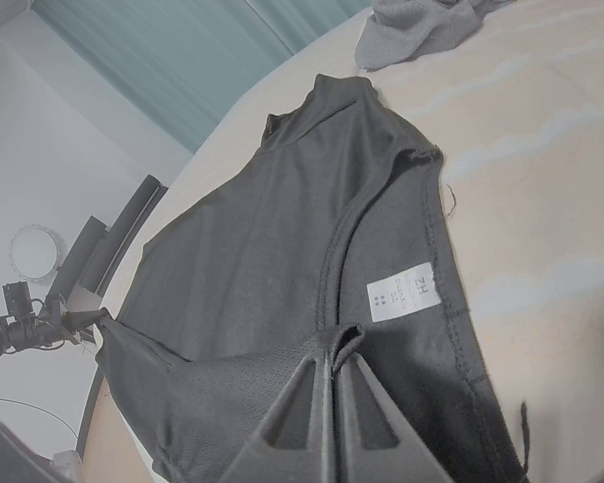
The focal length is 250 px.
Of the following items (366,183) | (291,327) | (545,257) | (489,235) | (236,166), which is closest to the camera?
(545,257)

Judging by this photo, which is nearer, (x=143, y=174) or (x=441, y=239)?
(x=441, y=239)

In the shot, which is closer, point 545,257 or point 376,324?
point 545,257

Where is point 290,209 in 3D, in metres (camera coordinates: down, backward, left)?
(-0.027, -0.200, 0.010)

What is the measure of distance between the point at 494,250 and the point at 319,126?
0.733 ft

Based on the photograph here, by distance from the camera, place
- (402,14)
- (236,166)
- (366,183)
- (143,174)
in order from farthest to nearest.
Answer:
1. (143,174)
2. (236,166)
3. (402,14)
4. (366,183)

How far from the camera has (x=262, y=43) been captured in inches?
53.31

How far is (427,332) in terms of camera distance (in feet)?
0.291

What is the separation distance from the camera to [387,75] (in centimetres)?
23.2

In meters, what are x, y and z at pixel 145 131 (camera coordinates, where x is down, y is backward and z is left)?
(-1.101, -2.169, 1.642)

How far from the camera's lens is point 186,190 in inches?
24.05

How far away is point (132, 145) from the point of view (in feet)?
6.746

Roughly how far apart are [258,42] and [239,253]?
1775 mm

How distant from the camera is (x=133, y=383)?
216mm

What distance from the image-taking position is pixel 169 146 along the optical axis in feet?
7.825

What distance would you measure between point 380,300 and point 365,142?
124 mm

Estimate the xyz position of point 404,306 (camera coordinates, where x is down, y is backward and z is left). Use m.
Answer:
(0.029, -0.101, -0.045)

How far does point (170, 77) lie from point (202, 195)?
2130mm

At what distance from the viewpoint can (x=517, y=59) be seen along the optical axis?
115 millimetres

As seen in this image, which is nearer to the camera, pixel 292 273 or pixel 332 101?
pixel 292 273

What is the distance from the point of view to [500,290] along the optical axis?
0.251ft

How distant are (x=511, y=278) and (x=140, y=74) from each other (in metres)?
2.811

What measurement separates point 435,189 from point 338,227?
6.1 centimetres
